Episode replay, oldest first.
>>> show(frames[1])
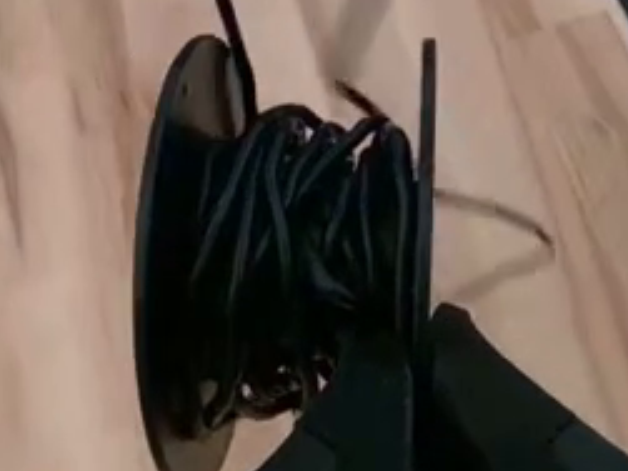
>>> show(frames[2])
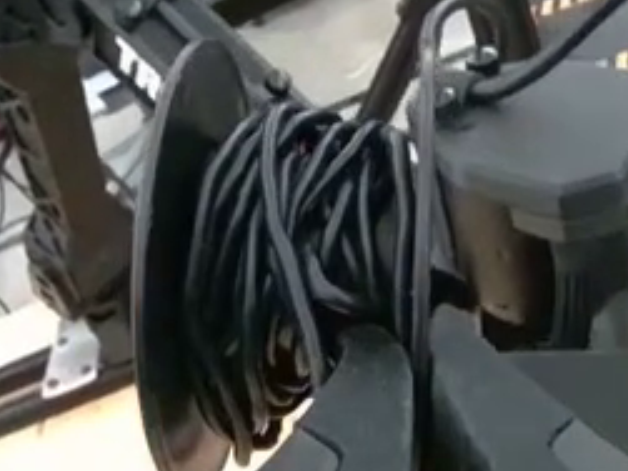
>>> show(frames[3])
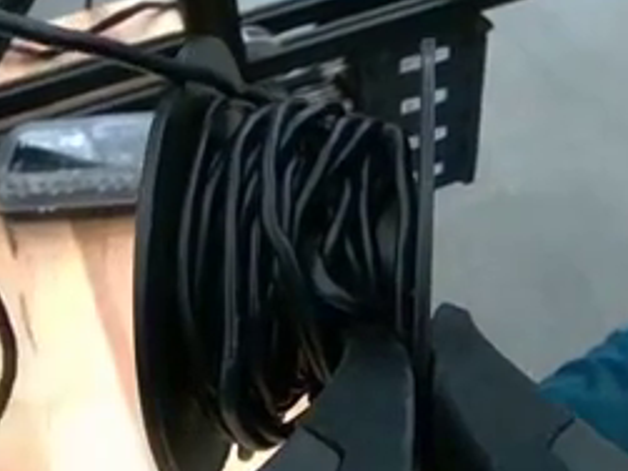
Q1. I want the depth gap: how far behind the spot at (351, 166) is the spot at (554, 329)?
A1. Roughly 1.193m.

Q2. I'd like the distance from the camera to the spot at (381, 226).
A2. Roughly 0.116m.

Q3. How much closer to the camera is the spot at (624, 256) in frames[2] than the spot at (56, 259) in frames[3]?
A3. 0.331m.

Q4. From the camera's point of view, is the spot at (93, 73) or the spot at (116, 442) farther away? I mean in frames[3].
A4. The spot at (93, 73).

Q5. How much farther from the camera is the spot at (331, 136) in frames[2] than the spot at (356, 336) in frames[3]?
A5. 0.023m.

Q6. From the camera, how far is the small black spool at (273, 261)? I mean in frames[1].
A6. Roughly 0.121m.

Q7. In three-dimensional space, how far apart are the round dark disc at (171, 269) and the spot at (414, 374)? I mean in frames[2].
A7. Roughly 0.045m.

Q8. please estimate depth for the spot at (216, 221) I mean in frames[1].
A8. Roughly 0.122m.

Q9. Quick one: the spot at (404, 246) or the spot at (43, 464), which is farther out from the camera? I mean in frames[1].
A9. The spot at (43, 464).

